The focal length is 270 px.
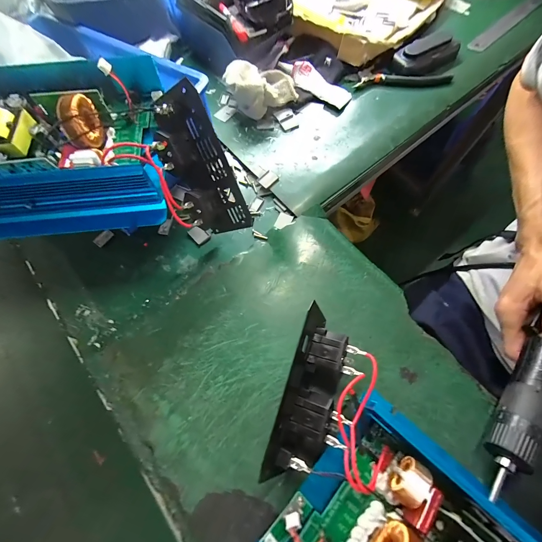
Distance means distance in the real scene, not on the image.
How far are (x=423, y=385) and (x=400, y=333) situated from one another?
0.051m

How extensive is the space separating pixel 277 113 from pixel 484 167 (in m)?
0.988

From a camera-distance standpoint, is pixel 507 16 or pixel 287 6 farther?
pixel 507 16

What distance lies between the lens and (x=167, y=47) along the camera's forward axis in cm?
40.7

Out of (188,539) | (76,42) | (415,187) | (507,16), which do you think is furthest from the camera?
(415,187)

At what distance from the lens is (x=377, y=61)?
0.405 meters

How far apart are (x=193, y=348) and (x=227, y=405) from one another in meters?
0.064

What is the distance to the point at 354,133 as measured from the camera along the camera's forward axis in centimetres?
37.7

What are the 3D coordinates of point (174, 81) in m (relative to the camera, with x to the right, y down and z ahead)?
(-0.114, -0.223, 0.323)

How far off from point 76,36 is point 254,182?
11.44 inches

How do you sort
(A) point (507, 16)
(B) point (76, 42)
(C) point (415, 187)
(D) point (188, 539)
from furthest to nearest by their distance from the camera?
(C) point (415, 187) → (A) point (507, 16) → (B) point (76, 42) → (D) point (188, 539)

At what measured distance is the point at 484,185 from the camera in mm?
1029

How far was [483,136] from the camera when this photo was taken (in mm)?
908

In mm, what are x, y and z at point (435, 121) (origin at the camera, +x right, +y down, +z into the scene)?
(232, -209, 385)

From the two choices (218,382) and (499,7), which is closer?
(218,382)

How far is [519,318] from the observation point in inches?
10.93

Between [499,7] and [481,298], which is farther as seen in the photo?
[499,7]

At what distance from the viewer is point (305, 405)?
231 mm

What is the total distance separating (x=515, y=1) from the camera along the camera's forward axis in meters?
0.477

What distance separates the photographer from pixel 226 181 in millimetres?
278

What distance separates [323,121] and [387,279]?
0.239m

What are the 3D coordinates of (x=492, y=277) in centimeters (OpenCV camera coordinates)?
(31.3, 0.9, 38.7)

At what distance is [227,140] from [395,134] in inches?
8.97
